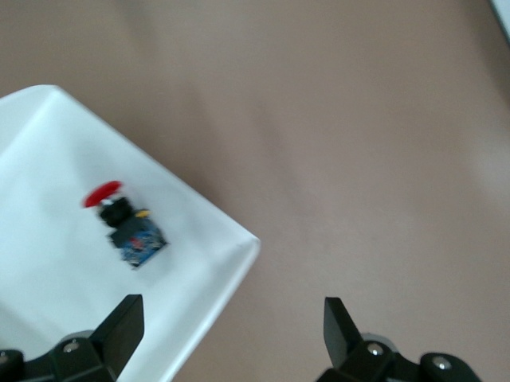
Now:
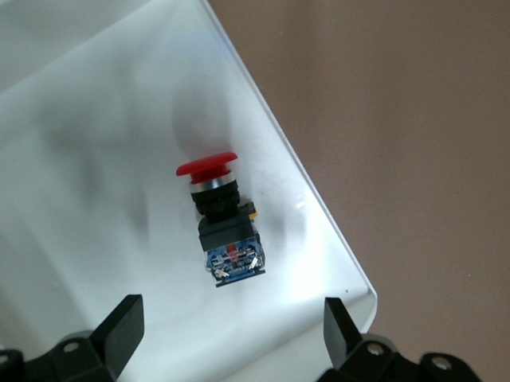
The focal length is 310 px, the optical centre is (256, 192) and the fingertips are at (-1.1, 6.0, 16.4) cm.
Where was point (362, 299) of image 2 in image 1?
[250, 246]
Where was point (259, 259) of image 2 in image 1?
[156, 241]
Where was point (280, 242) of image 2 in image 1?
[175, 226]
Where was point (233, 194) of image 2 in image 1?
[123, 205]
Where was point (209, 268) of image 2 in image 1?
[126, 259]
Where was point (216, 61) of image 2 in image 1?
[92, 131]
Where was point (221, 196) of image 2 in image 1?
[114, 208]
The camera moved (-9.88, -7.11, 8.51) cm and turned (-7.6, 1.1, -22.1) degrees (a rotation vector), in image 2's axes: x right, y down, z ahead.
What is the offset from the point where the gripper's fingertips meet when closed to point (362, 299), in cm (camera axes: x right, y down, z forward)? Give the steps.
In image 1: (250, 246)
Lens distortion: small
Without the rotation = (250, 246) rotated by (7.6, -1.1, 22.1) degrees = (232, 198)
Parallax in x = 232 − 362 = -130 px
Pixels from centre = 232 − 256 = -24 px
Depth = (focal length × move right − pixels from centre × move ahead) ÷ parallax = (310 × (-9.88) − (-24) × 8.51) ÷ (-130) = (-3062.8 − (-204.24)) ÷ (-130) = -2858.56 ÷ (-130) = 22.0 cm
Right of the camera = (x − centre x) × depth ÷ focal length = (362 − 256) × 22.0 ÷ 310 = 7.5 cm
Down from the camera = (y − centre y) × depth ÷ focal length = (299 − 192) × 22.0 ÷ 310 = 7.6 cm
Offset = (right, down, depth) − fingertips = (7.5, 7.6, 22.0) − (-1.1, 6.0, 16.4) = (8.6, 1.6, 5.6) cm
If I closed now, would that point be between the fingertips? no
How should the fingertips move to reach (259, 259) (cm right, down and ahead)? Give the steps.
In image 1: (156, 241)
Lens distortion: small
Without the rotation = (156, 241) rotated by (7.6, -1.1, 22.1) degrees = (147, 158)
Parallax in x = 147 − 259 = -112 px
Pixels from centre = 147 − 256 = -109 px
Depth = (focal length × move right − pixels from centre × move ahead) ÷ parallax = (310 × (-9.88) − (-109) × 8.51) ÷ (-112) = (-3062.8 − (-927.59)) ÷ (-112) = -2135.21 ÷ (-112) = 19.1 cm
Right of the camera = (x − centre x) × depth ÷ focal length = (259 − 256) × 19.1 ÷ 310 = 0.2 cm
Down from the camera = (y − centre y) × depth ÷ focal length = (259 − 192) × 19.1 ÷ 310 = 4.1 cm
Offset = (right, down, depth) − fingertips = (0.2, 4.1, 19.1) − (-1.1, 6.0, 16.4) = (1.3, -1.9, 2.7) cm
If I closed now, would that point be between the fingertips? no
